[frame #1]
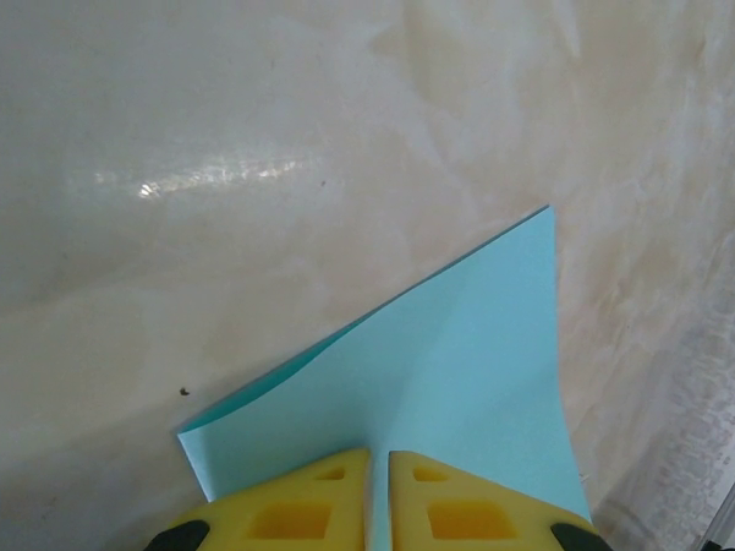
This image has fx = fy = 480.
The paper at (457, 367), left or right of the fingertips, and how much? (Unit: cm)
It comes to 1.8 centimeters right.
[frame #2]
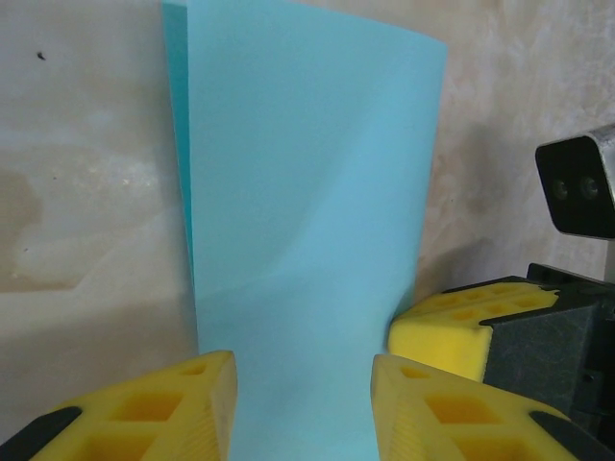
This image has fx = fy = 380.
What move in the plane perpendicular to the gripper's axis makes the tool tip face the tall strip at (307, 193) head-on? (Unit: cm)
0.1 centimeters right and 3.2 centimeters up.
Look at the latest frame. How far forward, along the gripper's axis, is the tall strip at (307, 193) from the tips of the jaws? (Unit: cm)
3.9 centimeters or so.
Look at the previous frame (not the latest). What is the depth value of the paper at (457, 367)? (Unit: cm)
10.7 centimeters.
